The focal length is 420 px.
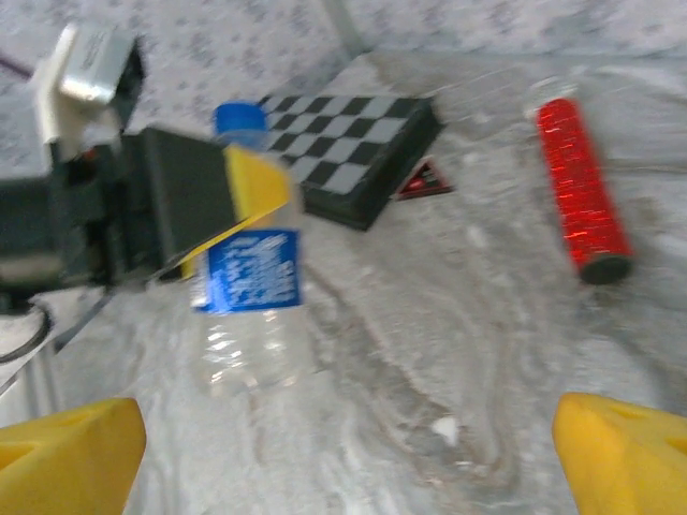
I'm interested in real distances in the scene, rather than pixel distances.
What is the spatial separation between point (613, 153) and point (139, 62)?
0.391 m

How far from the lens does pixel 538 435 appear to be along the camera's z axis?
279mm

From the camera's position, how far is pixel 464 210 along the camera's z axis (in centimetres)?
42.4

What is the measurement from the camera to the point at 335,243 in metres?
0.484

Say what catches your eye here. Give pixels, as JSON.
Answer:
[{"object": "clear bottle", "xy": [249, 290]}]

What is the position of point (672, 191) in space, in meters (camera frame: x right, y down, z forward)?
(0.265, -0.054, 0.335)

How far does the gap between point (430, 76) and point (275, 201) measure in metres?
0.488

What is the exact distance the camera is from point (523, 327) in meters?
0.326

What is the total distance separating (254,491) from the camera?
0.347 m

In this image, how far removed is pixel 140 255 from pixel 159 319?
421 mm

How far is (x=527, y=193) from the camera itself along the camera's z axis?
15.73 inches

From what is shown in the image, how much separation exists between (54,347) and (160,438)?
0.338 metres

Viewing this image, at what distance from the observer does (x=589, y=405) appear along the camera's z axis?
0.082 metres

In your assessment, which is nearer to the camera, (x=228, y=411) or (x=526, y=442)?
(x=526, y=442)

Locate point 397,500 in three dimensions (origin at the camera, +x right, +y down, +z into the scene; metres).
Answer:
(0.037, 0.172, 0.295)

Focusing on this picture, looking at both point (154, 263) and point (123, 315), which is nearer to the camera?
point (154, 263)

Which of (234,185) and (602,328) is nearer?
(234,185)

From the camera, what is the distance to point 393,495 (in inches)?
11.72
